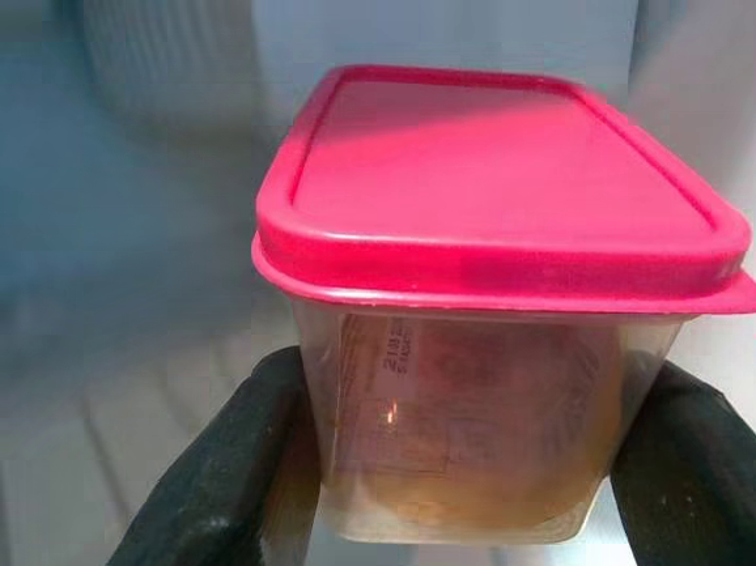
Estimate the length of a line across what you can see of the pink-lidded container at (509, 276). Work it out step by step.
Real span ~ 10.0 cm
Opposite edges: (506, 542), (512, 75)
Span in pixels = sqrt((512 - 506)**2 + (542 - 75)**2) = 467 px
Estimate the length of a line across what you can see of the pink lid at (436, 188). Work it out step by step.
Real span ~ 6.2 cm
Opposite edges: (265, 181), (723, 200)
Span in pixels = sqrt((723 - 265)**2 + (200 - 181)**2) = 458 px
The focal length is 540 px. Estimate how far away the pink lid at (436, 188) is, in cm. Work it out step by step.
Depth = focal length * real span / span in pixels = 540 * 6.2 / 458 = 7.3 cm
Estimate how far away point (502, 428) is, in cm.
8.5
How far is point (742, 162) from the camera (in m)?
0.218
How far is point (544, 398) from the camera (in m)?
0.080
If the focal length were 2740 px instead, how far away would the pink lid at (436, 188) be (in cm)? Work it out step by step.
Depth = focal length * real span / span in pixels = 2740 * 6.2 / 458 = 37.1 cm
